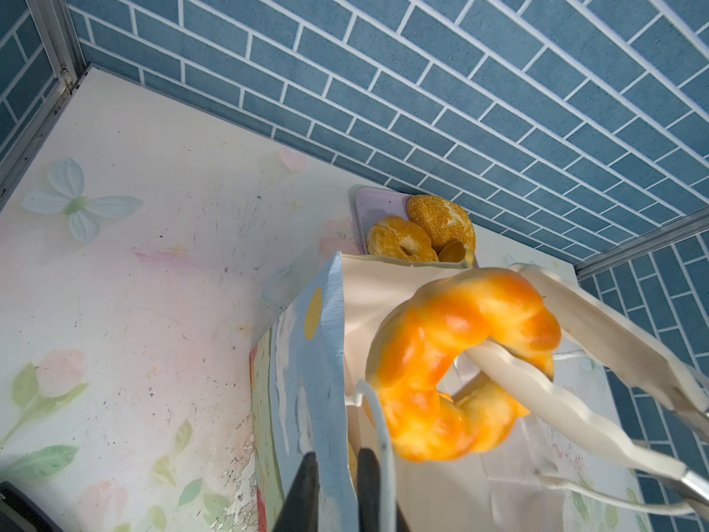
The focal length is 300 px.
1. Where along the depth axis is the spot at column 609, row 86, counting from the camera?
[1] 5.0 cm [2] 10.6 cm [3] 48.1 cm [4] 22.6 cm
3
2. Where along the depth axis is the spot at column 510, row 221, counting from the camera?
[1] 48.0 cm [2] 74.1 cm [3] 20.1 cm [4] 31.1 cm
2
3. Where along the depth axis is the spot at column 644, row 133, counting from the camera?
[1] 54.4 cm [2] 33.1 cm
1
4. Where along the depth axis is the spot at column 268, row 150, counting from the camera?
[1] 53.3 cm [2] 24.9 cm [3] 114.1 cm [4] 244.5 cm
1
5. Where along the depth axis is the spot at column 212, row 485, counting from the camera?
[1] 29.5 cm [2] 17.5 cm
1
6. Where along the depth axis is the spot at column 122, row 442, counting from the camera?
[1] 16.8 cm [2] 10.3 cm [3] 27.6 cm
3
